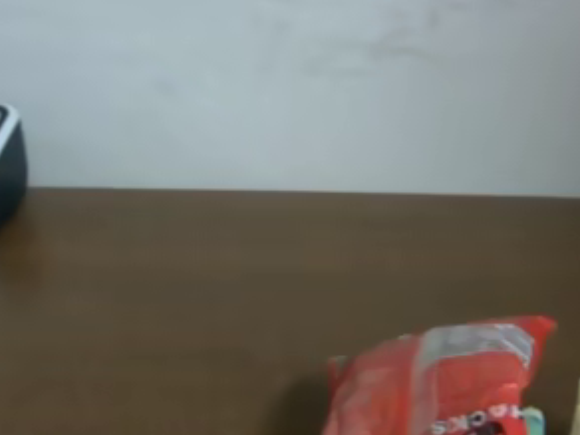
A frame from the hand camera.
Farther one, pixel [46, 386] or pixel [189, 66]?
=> Pixel [189, 66] is the more distant one.
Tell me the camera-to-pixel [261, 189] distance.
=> About 25.1 inches.
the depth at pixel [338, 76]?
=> Roughly 23.3 inches from the viewpoint.
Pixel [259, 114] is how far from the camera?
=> Somewhere near 23.8 inches.
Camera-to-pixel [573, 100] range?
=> The depth is 23.9 inches.
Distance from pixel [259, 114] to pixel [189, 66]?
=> They're about 3.0 inches apart.
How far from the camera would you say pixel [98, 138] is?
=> Depth: 24.0 inches.
